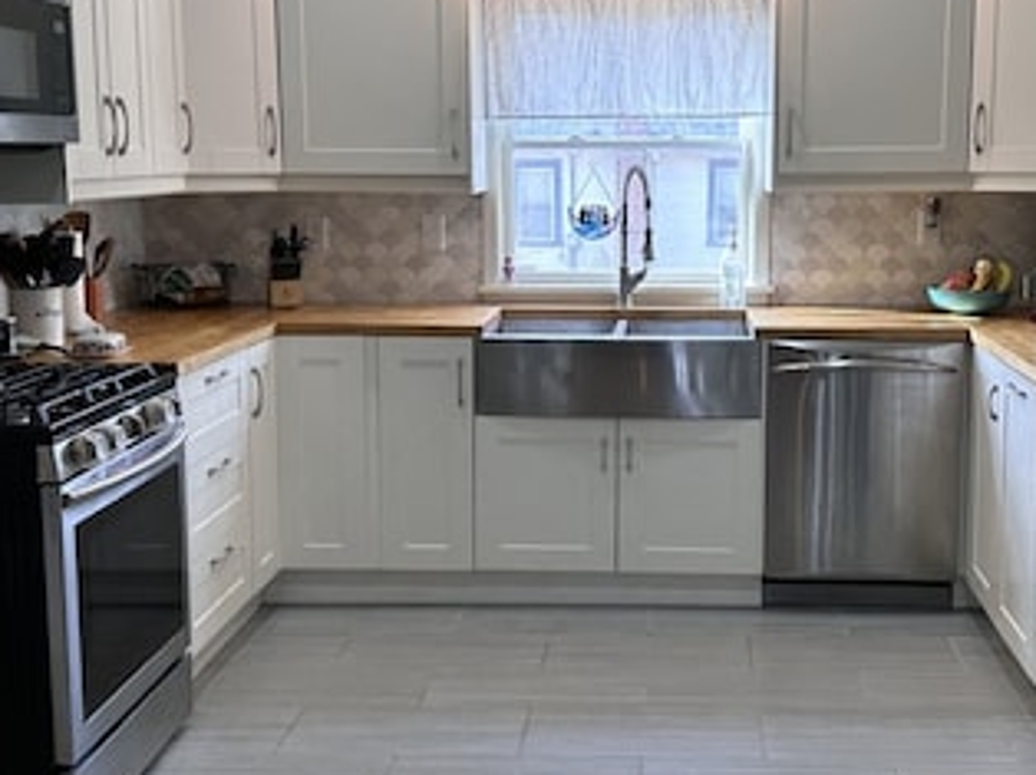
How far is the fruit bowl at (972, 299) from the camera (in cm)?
441.8
